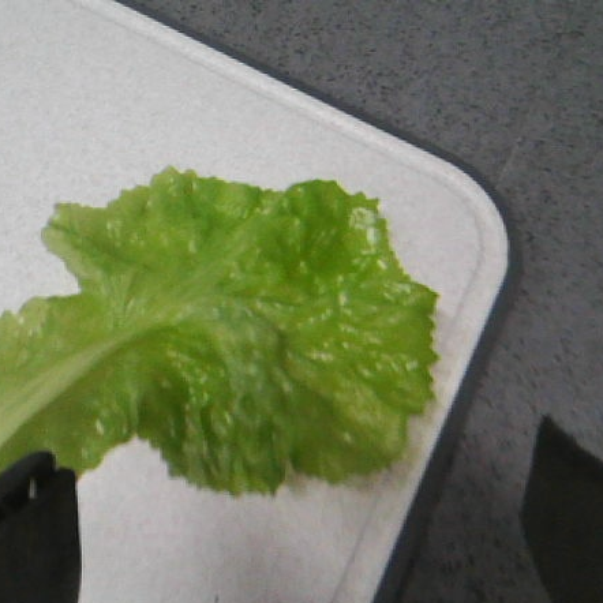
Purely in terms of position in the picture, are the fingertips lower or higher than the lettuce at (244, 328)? In the picture, the fingertips appear lower than the lettuce at (244, 328).
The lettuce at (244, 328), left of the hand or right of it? My answer: left.
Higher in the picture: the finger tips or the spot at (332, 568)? The finger tips are higher in the picture.
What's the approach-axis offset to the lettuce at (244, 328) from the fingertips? The lettuce at (244, 328) is 85 mm ahead.
